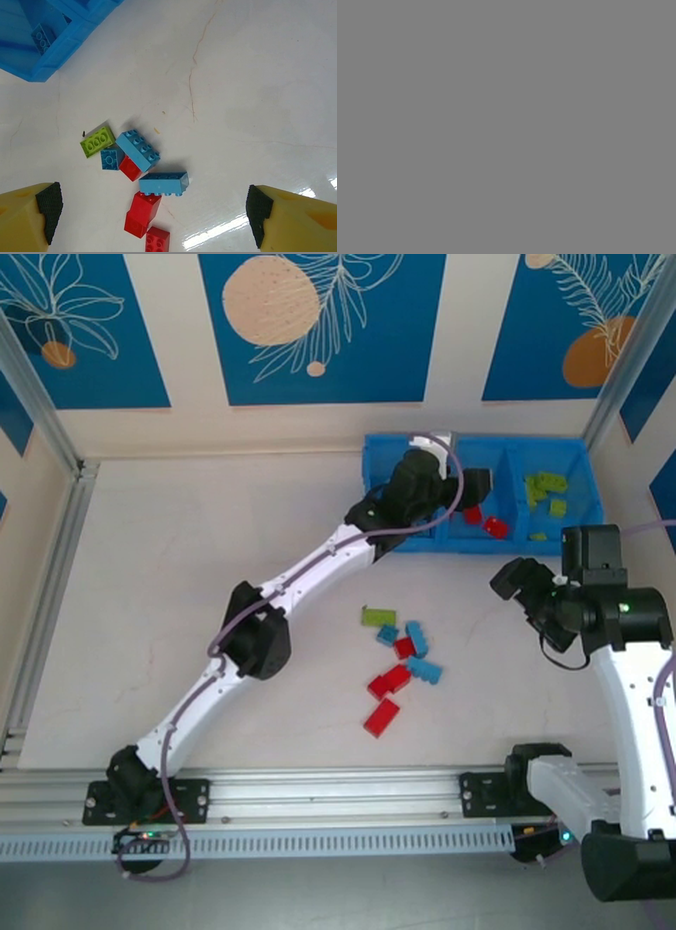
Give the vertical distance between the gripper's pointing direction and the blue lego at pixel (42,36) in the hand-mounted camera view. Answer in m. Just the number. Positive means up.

+0.016

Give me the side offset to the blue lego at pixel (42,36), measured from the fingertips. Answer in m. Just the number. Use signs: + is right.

-0.196

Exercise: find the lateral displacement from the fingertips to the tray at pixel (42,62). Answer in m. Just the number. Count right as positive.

-0.175

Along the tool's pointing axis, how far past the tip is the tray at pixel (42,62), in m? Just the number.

0.285

